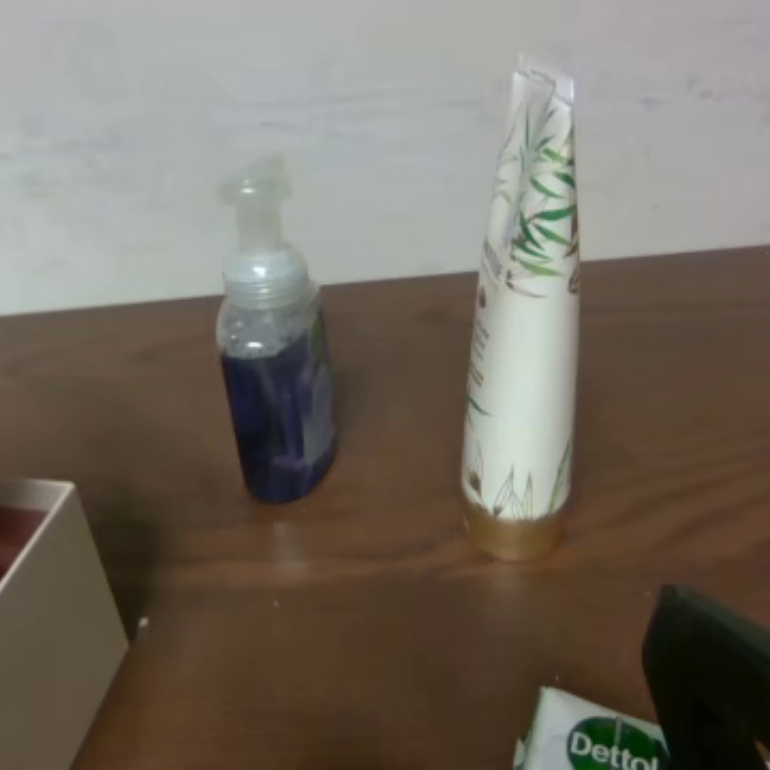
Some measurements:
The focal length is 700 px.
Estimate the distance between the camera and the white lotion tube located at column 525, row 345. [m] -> 0.266m.
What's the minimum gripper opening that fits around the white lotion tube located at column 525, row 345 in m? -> 0.039m.
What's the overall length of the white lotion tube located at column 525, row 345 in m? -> 0.206m.
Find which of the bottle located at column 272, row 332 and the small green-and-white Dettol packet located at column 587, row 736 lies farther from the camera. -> The bottle.
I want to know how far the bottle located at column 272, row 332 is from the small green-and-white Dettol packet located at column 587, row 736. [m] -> 0.202m.
